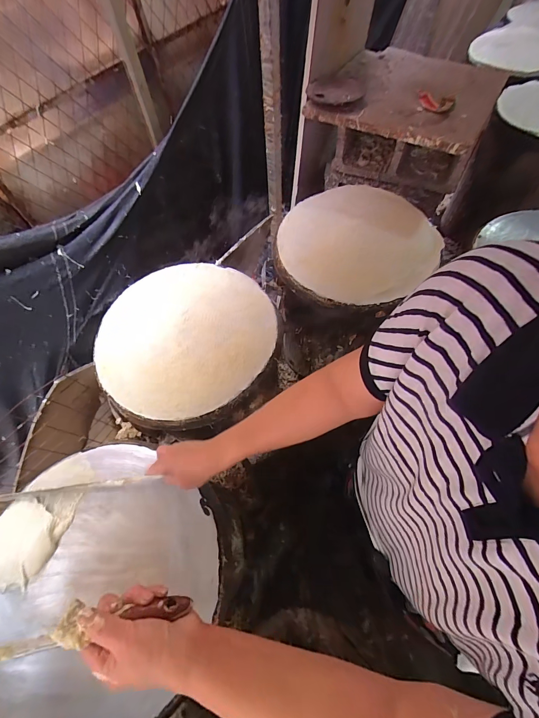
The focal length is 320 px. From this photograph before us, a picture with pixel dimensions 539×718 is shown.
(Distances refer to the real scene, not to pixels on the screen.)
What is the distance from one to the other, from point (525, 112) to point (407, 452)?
4.586 feet

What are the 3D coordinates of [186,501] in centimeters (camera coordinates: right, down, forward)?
(-13.3, 22.9, 51.0)

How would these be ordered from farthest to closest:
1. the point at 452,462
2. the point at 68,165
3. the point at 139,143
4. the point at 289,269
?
1. the point at 139,143
2. the point at 68,165
3. the point at 289,269
4. the point at 452,462

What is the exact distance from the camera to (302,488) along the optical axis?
1270 mm

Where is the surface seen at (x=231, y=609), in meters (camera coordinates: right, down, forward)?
(-0.101, 0.658, 0.831)

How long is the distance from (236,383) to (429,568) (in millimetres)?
395

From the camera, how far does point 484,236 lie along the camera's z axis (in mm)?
744

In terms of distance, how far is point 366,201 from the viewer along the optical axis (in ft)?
2.60

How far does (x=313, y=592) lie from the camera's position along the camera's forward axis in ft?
3.75

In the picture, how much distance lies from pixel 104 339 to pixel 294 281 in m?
0.42

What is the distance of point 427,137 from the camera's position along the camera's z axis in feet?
2.38

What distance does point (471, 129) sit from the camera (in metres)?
0.76

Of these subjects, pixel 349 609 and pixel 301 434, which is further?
pixel 349 609

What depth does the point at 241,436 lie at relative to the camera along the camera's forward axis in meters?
0.44

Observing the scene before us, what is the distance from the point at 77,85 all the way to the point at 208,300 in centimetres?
94.7

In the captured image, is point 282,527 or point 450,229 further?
point 450,229

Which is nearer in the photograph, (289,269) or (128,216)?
(289,269)

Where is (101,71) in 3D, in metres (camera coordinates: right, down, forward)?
(-0.548, -0.941, 1.033)

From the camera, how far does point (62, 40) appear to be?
941mm

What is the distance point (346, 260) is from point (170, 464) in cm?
55.8

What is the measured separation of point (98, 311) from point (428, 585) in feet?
4.37

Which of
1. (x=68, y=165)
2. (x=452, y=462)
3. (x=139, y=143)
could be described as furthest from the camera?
(x=139, y=143)

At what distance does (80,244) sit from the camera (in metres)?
1.10
